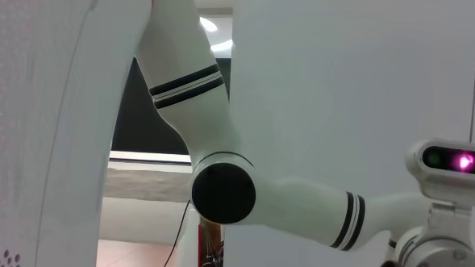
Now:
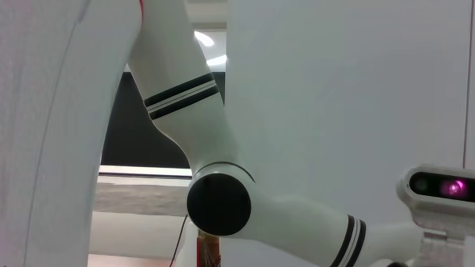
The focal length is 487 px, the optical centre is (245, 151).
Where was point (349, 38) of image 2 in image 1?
[356, 27]
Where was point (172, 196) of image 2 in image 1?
[174, 182]
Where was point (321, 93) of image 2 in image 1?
[327, 83]
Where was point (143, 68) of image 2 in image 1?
[150, 58]
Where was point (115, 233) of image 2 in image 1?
[117, 218]
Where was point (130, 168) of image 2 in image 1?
[131, 153]
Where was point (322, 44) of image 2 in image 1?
[328, 33]
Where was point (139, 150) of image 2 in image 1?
[140, 136]
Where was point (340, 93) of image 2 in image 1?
[346, 83]
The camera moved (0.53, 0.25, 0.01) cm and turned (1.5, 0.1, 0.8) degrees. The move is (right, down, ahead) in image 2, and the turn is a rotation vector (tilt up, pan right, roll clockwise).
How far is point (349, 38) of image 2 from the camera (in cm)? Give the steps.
In image 1: (356, 27)
Lens distortion: small
Corrected for the turn = (356, 27) rotated by (-1.5, -0.1, -0.8) degrees = (353, 39)
Shift in x = 353 − 349 = 4 px, too small to triangulate
Estimated depth ≈ 69.9 cm
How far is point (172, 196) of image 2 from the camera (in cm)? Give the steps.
In image 1: (174, 182)
Lens distortion: small
Corrected for the turn = (174, 182) rotated by (-1.5, -0.1, -0.8) degrees = (174, 196)
Shift in x = 174 − 172 = 2 px, too small to triangulate
Estimated depth ≈ 314.3 cm
